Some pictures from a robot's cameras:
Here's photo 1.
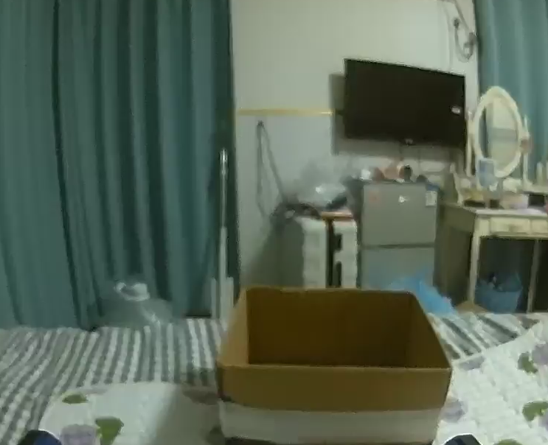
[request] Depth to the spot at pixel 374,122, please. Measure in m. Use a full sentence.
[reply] The distance from the camera to the spot at pixel 374,122 is 2.30 m.
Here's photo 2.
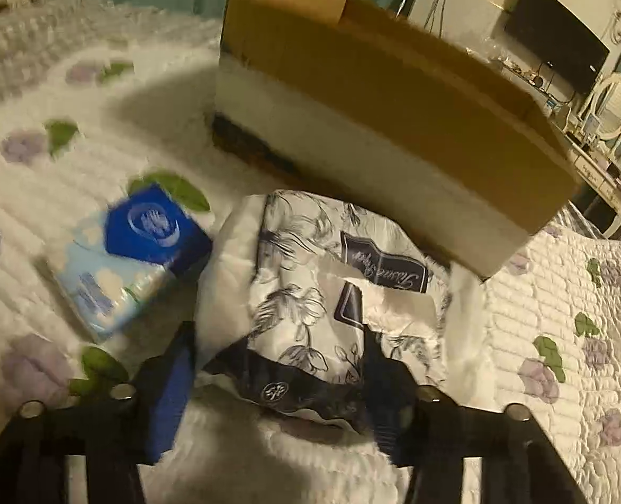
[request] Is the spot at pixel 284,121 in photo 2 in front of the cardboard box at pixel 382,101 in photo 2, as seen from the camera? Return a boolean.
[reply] false
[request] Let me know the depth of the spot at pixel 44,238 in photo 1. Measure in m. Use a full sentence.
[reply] The distance from the camera to the spot at pixel 44,238 in photo 1 is 1.87 m.
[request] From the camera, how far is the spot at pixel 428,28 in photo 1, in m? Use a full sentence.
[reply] The scene depth at the spot at pixel 428,28 in photo 1 is 2.33 m.
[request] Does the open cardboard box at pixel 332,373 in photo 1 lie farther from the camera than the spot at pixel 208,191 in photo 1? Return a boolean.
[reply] false
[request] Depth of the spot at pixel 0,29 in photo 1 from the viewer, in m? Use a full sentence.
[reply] The scene depth at the spot at pixel 0,29 in photo 1 is 1.39 m.
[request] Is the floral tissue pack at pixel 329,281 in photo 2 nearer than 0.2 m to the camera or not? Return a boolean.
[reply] true
